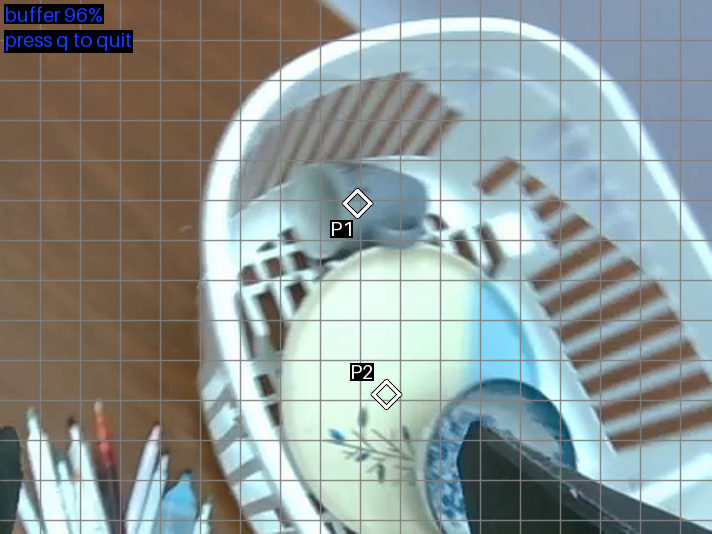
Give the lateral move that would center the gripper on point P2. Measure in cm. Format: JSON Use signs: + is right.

{"right_cm": 9.7}

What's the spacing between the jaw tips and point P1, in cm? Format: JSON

{"answer_cm": 40.2}

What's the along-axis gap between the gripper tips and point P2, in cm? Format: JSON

{"answer_cm": 22.7}

